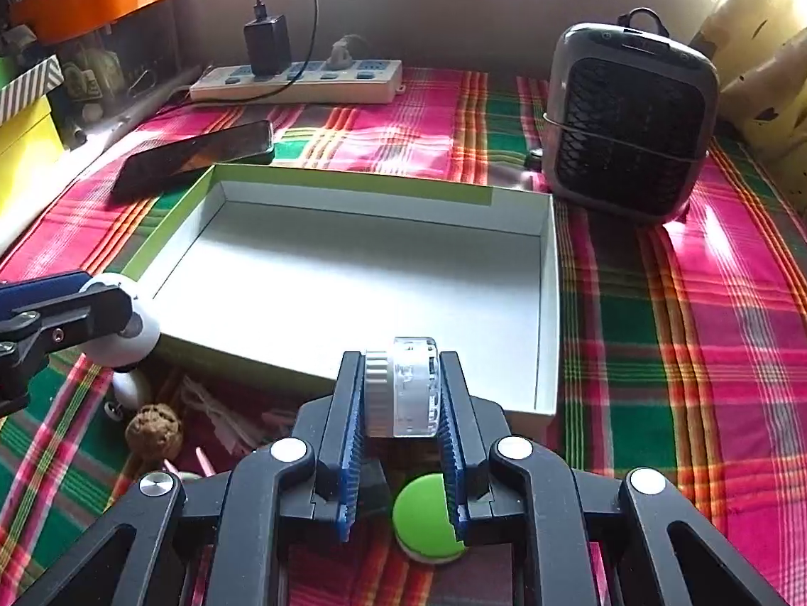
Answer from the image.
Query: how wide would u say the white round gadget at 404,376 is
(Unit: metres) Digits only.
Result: 0.018
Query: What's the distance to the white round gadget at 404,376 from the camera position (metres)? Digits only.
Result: 0.099
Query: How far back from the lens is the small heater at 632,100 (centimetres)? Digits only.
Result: 23.3
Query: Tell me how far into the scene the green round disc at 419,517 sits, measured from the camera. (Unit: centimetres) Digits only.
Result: 13.6
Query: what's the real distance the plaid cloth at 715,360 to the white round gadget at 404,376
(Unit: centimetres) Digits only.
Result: 21.6
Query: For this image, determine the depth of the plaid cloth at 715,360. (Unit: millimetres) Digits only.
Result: 201
